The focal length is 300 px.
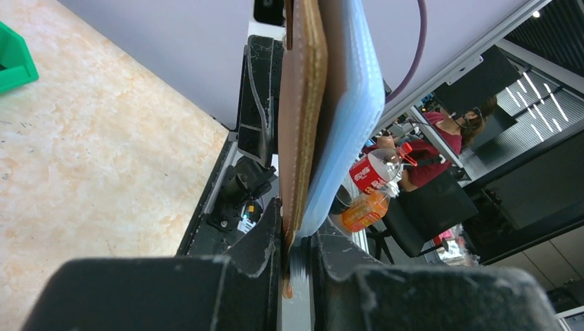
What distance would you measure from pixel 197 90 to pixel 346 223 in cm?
62.6

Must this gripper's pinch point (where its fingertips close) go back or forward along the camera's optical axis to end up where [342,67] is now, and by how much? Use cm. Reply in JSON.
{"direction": "back", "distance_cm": 7.9}

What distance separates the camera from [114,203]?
501 mm

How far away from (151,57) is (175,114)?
0.210 meters

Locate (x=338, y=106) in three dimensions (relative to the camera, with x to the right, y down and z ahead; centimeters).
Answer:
(1.0, -1.4, 7.0)

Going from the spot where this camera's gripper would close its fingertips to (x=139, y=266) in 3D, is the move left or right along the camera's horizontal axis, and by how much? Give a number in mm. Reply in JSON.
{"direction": "left", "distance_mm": 18}

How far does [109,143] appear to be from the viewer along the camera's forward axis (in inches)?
22.09

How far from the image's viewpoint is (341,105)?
69 mm

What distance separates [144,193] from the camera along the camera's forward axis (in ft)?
1.812

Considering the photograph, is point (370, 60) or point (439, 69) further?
point (439, 69)

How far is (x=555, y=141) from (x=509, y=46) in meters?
1.797

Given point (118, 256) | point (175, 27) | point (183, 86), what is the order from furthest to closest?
point (183, 86)
point (175, 27)
point (118, 256)

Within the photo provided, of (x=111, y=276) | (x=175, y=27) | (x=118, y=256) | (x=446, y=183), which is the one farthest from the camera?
(x=446, y=183)

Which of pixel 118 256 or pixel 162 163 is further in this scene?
pixel 162 163

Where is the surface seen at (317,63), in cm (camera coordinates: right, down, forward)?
(0.5, -2.4, 6.9)

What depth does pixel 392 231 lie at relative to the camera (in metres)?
2.393

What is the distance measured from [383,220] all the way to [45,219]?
2313mm

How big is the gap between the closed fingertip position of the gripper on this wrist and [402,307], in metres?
0.112

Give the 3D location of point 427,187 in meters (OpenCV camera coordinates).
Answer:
(1.171, 0.194, 2.662)

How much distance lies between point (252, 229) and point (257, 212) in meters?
0.654

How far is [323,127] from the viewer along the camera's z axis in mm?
78

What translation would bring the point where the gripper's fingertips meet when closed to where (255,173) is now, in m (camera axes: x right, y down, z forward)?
(-0.085, -0.003, 0.466)

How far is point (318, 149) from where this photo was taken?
8.1cm

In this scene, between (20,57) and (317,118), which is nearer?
(317,118)

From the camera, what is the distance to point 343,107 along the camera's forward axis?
0.228 ft

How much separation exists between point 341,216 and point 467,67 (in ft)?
1.982

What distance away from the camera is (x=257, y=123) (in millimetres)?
259
